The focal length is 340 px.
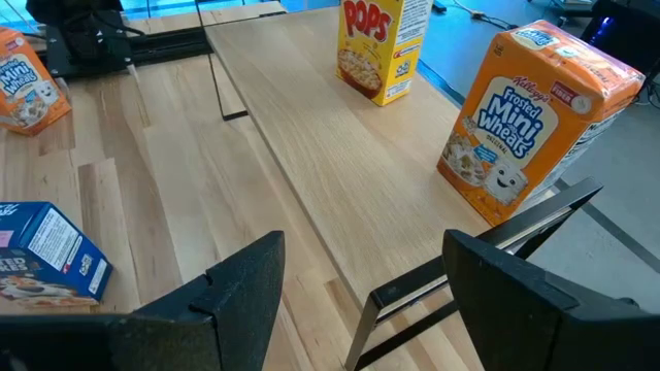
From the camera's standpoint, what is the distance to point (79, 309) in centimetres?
33.1

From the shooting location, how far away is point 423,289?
7.39 inches

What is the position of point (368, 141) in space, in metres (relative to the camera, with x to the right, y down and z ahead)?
(0.030, -0.040, 0.304)

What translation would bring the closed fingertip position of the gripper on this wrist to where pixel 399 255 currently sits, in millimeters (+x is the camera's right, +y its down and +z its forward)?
(34, 30, 124)

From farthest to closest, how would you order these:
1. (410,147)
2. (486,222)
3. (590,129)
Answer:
(410,147)
(486,222)
(590,129)

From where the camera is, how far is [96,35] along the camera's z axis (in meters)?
0.547

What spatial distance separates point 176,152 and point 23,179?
18.7 centimetres

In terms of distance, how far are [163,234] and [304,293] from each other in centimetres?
18.3

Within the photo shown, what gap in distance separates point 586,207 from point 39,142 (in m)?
1.995

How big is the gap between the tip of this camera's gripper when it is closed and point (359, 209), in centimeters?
14.6

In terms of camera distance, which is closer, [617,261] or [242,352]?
[242,352]

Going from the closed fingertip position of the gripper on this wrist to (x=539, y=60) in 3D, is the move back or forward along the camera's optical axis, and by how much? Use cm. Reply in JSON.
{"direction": "forward", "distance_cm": 7.3}

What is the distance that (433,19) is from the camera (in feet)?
9.234

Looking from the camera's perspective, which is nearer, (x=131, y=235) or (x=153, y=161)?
(x=131, y=235)

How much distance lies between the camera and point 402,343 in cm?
33.4

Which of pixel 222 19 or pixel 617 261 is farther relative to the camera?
pixel 617 261

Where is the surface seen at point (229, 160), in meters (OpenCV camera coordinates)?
(-0.152, -0.036, 0.475)

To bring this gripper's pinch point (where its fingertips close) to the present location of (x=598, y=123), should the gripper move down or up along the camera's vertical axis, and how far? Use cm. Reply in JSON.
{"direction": "up", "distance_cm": 5.2}

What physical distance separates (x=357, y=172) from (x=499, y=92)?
120 millimetres

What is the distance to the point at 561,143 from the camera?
18.8 centimetres

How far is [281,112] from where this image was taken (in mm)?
322

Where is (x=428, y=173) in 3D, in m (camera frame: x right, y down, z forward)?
(0.079, -0.010, 0.285)

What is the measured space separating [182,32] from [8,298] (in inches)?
21.04

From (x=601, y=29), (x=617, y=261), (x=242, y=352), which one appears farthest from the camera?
(x=601, y=29)

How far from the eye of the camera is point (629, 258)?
1.435 m

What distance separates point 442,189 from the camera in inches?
10.83

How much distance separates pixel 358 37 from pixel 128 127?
388 mm
